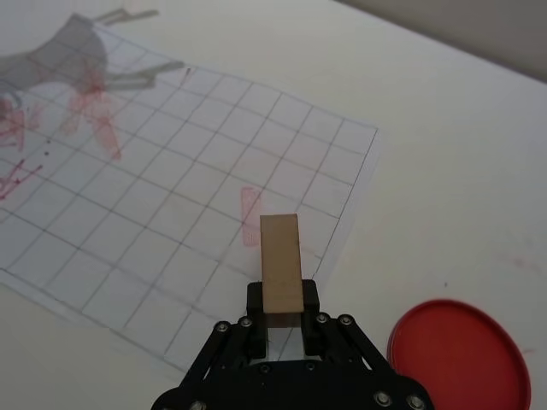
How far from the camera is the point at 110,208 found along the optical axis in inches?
7.76

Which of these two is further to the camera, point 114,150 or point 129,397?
point 114,150

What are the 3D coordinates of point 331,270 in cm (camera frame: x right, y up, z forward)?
(3.1, -3.6, 18.6)

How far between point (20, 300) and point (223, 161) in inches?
5.24

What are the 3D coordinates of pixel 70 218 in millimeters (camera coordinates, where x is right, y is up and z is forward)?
(-119, -8, 194)

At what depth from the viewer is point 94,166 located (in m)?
0.21

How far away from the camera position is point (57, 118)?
226 mm

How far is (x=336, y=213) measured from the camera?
0.20m

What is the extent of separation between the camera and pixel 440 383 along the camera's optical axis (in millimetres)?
152

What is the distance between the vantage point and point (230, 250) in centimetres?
18.8

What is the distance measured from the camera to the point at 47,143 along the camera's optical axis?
217mm

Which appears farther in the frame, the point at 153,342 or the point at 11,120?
the point at 11,120

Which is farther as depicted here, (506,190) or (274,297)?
(506,190)

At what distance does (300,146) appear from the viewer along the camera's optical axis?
0.22 metres

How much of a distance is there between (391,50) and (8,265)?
0.970 feet

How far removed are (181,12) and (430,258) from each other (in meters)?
0.27

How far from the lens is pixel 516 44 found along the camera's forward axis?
10.87 inches

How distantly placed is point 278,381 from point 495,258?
15.6cm

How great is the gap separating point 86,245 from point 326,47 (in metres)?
0.22

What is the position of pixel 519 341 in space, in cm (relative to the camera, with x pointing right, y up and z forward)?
(12.6, -7.1, 17.2)

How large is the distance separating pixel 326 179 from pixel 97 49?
0.666ft
